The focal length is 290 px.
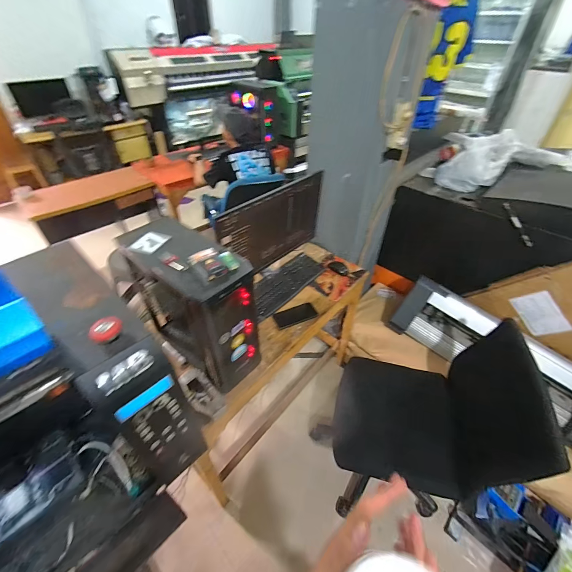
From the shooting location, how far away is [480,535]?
4.003 feet

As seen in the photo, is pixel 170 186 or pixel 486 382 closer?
pixel 486 382

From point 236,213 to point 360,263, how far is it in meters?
0.813

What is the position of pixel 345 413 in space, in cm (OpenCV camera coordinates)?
(27.6, 59.6, 137.2)

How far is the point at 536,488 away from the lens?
134.0 centimetres

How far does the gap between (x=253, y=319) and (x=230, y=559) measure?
42.47 inches

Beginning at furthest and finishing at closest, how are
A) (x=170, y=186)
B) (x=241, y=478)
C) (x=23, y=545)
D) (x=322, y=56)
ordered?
(x=170, y=186) → (x=241, y=478) → (x=322, y=56) → (x=23, y=545)

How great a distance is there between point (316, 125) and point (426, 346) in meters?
1.190

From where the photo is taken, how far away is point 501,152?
4.912ft

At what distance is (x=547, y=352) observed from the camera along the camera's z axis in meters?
1.327

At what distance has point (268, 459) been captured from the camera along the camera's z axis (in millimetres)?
1494

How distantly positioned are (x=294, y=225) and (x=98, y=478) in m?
1.000

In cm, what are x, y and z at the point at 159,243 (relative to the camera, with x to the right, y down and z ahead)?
(-34.4, -11.5, 79.9)

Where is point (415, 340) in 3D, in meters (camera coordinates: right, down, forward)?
(0.683, 0.289, 1.553)

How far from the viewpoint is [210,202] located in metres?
2.347

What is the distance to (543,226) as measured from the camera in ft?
4.138

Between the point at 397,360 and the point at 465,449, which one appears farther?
the point at 397,360

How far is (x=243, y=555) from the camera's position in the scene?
3.942ft

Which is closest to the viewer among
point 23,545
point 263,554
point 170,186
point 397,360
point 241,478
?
point 23,545

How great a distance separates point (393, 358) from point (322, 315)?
2.257 feet

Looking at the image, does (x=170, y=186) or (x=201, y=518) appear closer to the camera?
(x=201, y=518)

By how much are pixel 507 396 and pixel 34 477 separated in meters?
1.337

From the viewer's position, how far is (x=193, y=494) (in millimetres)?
1367
